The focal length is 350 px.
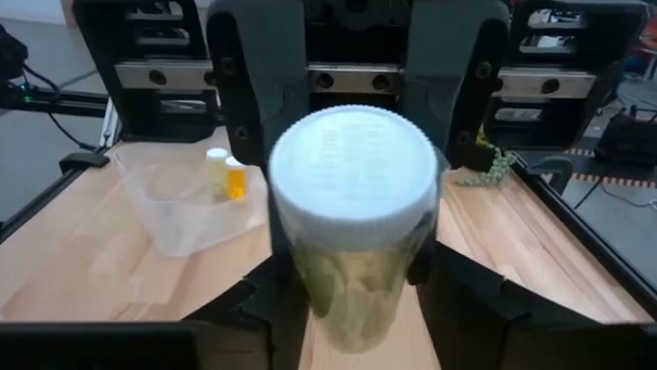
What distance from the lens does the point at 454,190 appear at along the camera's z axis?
1.916 feet

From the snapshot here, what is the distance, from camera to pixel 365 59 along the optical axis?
0.125 meters

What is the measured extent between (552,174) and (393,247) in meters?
0.706

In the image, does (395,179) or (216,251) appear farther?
(216,251)

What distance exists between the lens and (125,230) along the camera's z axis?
0.412 meters

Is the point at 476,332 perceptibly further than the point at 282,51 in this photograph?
No

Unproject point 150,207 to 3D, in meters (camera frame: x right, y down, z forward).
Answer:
(-0.178, 0.023, 0.351)

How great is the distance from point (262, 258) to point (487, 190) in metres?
0.407

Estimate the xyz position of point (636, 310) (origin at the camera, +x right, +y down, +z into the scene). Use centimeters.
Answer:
(35.6, 14.5, 39.2)

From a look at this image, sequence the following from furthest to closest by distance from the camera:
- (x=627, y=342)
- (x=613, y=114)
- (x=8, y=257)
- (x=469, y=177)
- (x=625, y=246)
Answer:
(x=613, y=114), (x=625, y=246), (x=469, y=177), (x=8, y=257), (x=627, y=342)

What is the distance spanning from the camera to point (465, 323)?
0.073m

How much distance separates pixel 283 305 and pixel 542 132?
0.131 metres

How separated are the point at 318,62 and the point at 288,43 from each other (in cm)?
2.3

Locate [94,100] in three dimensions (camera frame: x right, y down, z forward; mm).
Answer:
(-453, -164, 681)

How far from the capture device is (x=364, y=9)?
0.395 ft

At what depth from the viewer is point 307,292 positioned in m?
0.093

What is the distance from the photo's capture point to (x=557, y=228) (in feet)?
1.705

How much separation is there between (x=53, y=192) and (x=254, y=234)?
0.274m

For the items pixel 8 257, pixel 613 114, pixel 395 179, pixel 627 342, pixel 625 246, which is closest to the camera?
pixel 627 342

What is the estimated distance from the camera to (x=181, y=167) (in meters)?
0.545

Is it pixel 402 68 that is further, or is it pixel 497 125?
pixel 497 125

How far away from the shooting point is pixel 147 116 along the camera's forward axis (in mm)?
145

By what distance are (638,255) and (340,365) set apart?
7.774 feet
